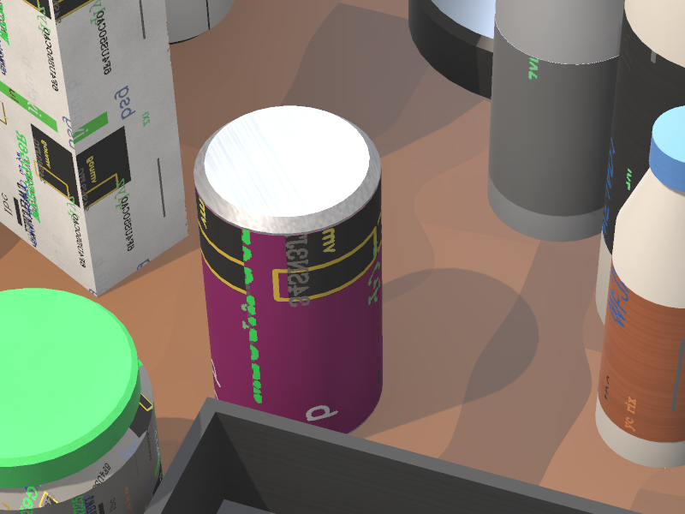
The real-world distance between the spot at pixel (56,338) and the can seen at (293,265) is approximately 0.085 m.
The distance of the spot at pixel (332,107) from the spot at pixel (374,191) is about 0.217 m.
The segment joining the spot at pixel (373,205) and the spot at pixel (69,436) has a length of 0.135 m.
